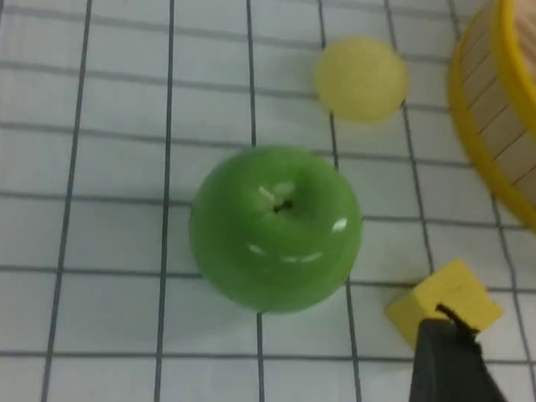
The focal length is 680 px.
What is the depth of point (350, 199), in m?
0.301
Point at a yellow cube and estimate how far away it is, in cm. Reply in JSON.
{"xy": [452, 292], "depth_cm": 32.5}
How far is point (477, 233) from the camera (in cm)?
38.5
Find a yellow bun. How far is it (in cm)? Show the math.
Location: (361, 78)
Endpoints: (314, 80), (407, 80)
Size in pixels = 407 - 314 = 93 px
Physical size ~ 5.3 cm
Distance = focal length * physical size / size in pixels = 680 * 5.3 / 93 = 38.8 cm
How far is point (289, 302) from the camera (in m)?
0.301
